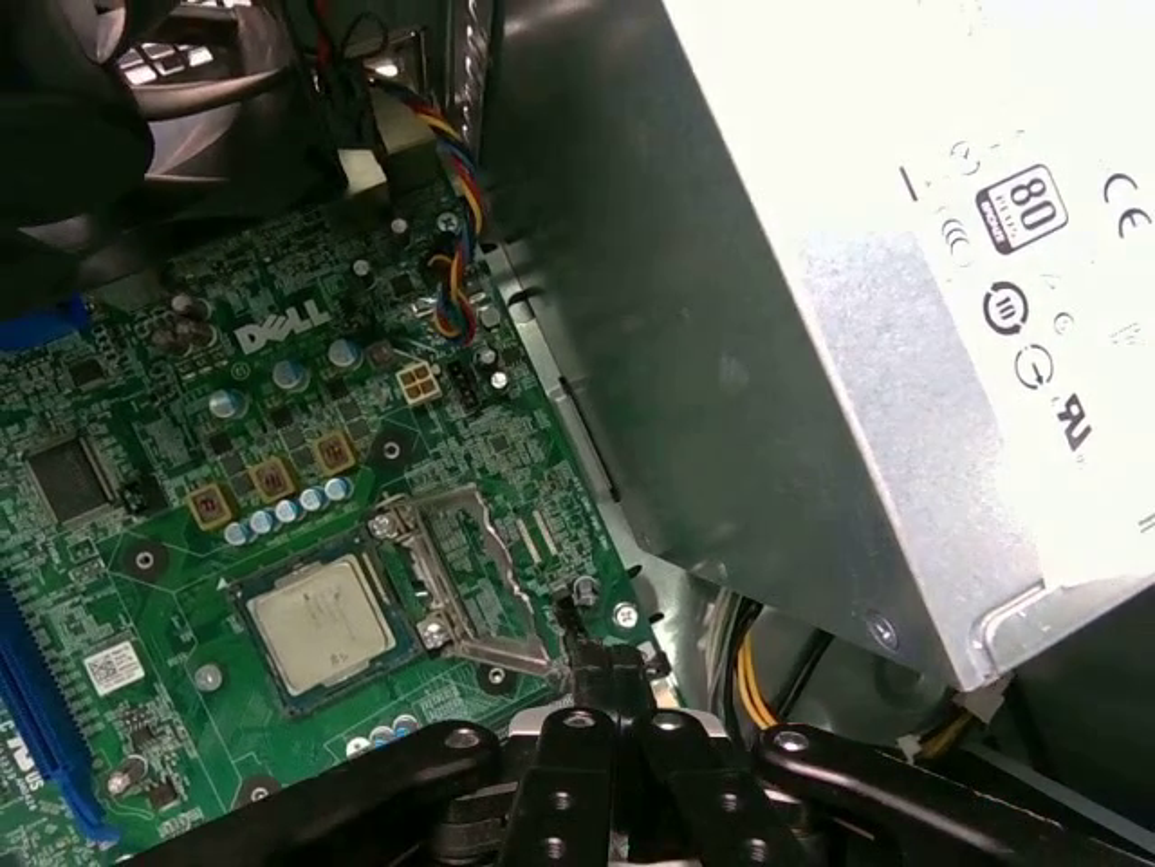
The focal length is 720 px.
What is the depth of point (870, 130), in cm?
8.6
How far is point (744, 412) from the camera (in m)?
0.112
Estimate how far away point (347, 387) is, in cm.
21.2
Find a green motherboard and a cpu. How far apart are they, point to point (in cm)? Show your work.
Green motherboard: at (197, 459), depth ≈ 20.4 cm
Cpu: at (322, 622), depth ≈ 20.2 cm
Difference in the image plane ≈ 5.9 cm
Depth difference = 20.4 - 20.2 = 0.2 cm
Straight-line distance = √(difference in the image plane² + depth difference²) = √(5.9² + 0.2²) = 5.9 cm
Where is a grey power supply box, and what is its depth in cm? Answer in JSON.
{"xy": [868, 271], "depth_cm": 8.6}
